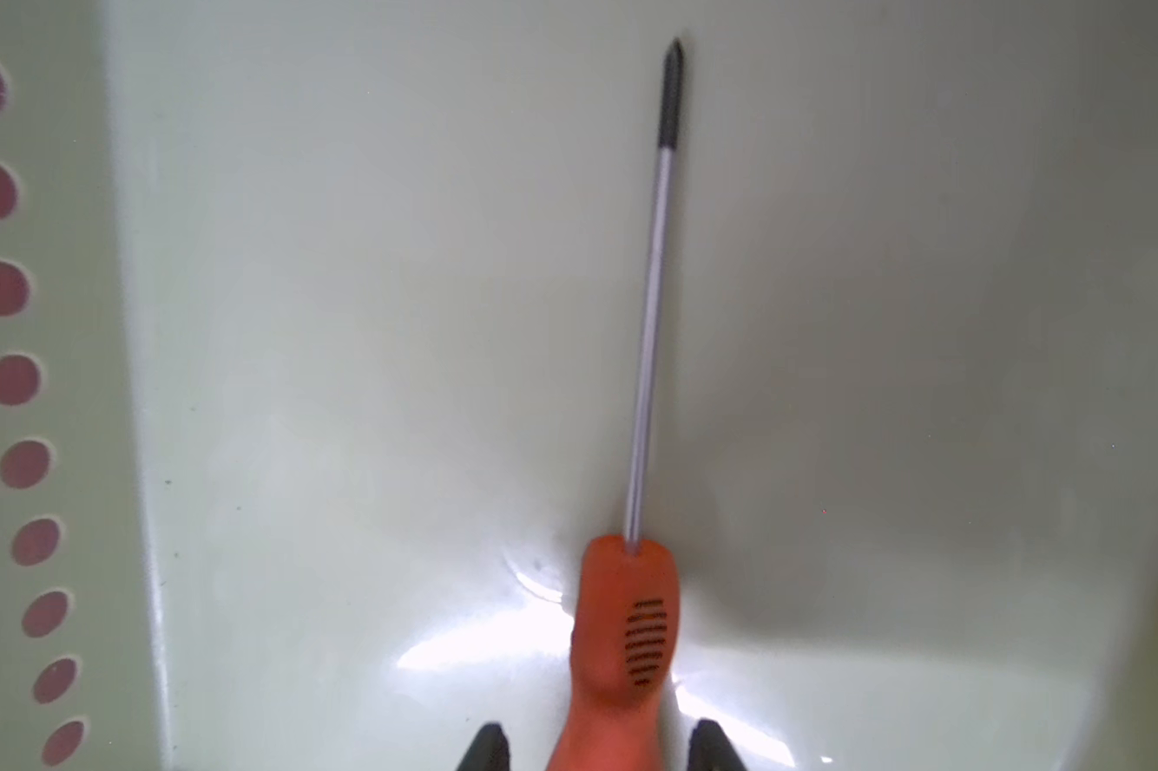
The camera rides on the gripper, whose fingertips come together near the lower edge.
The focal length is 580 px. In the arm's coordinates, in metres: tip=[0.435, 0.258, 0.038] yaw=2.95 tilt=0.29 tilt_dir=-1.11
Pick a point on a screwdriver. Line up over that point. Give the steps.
Screwdriver: at (614, 637)
Where the gripper would land: (615, 752)
Offset right in the image ≈ -0.001 m
Offset up in the image ≈ 0.017 m
Image right, in the arm's axes = (cos(yaw), sin(yaw)) = (cos(2.95), sin(2.95)) = (-0.982, 0.190)
Image up, in the arm's axes = (-sin(yaw), cos(yaw)) = (-0.190, -0.982)
Move = offset right × image right + offset up × image up = -0.001 × (-0.982, 0.190) + 0.017 × (-0.190, -0.982) = (-0.002, -0.017) m
Goal = tip + move = (0.435, 0.258) + (-0.002, -0.017) = (0.433, 0.241) m
Length of the move = √((-0.002)² + (-0.017)²) = 0.017 m
Lined up already (within 0.02 m)? 0.017 < 0.02, so yes
